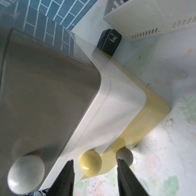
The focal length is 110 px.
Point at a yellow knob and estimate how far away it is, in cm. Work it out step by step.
Pixel: (90, 163)
Edge pixels: (80, 165), (101, 161)
Apparent size = √((101 − 80)² + (165 − 161)²) = 21 px
Real size ≈ 2.6 cm
Distance from the camera = focal length × real size / apparent size = 110 × 2.6 / 21 = 13.6 cm
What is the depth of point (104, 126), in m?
0.12
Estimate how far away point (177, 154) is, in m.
0.16
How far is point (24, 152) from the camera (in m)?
0.10
